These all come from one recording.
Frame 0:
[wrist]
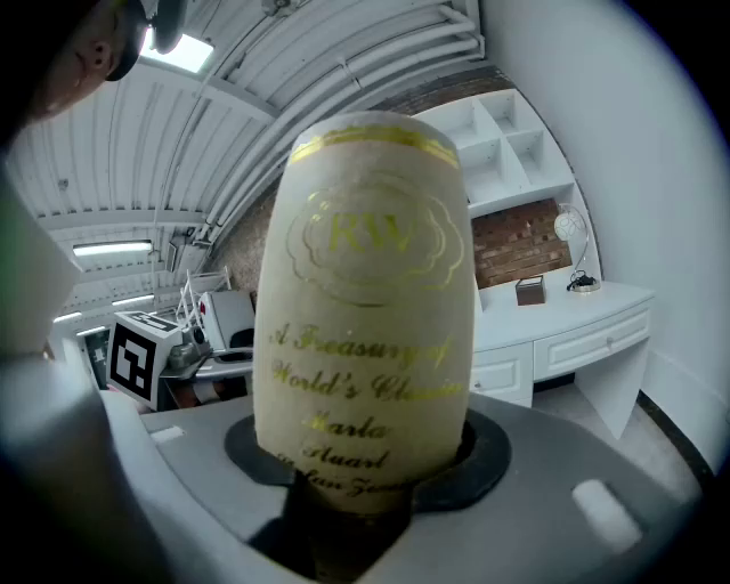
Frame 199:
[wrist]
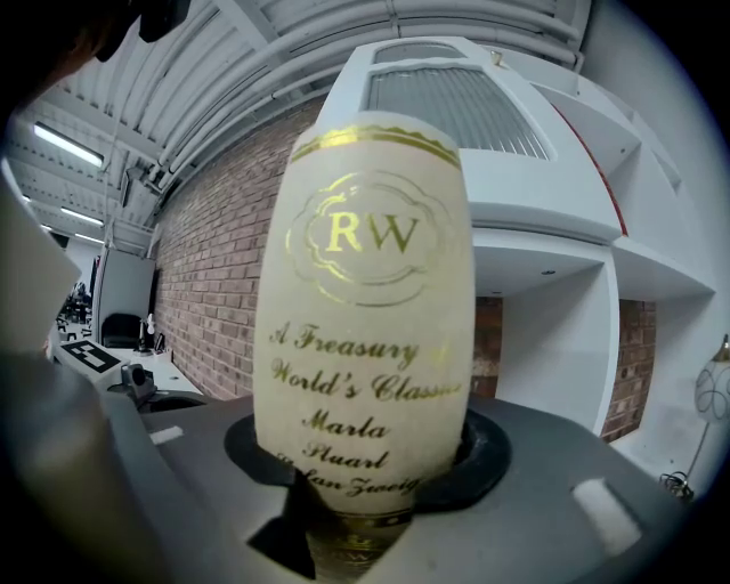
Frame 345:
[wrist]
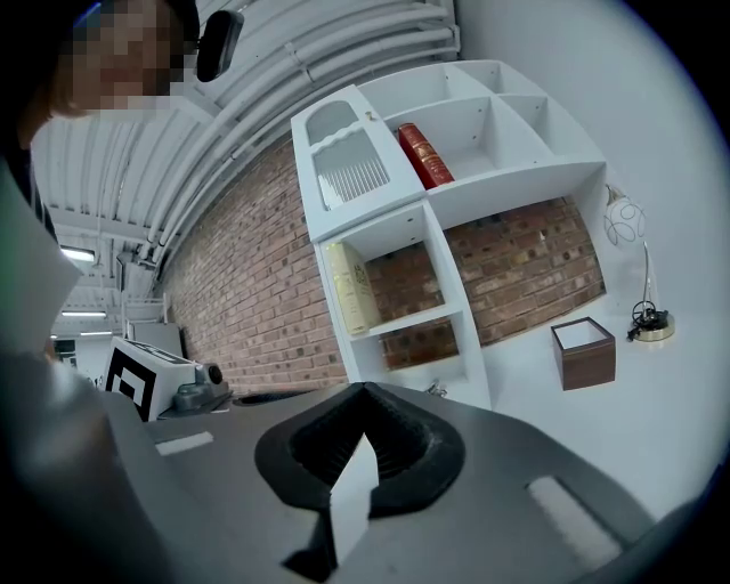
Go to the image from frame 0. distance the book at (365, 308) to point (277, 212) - 0.05 m.
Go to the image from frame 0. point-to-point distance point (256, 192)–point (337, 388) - 2.60 m.
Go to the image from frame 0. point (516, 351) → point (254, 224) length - 2.60 m.
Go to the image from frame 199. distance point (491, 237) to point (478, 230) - 0.01 m.
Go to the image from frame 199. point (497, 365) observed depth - 0.33 m.
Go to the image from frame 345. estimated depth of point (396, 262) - 0.67 m.
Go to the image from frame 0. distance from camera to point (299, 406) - 0.05 m.
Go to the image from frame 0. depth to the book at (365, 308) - 0.05 m.
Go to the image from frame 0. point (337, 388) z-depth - 0.05 m.
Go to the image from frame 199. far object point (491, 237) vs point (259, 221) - Point (259, 221).
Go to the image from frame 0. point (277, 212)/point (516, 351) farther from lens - Point (516, 351).
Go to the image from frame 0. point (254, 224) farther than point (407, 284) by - 1.84 m.
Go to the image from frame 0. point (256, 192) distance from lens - 1.81 m.
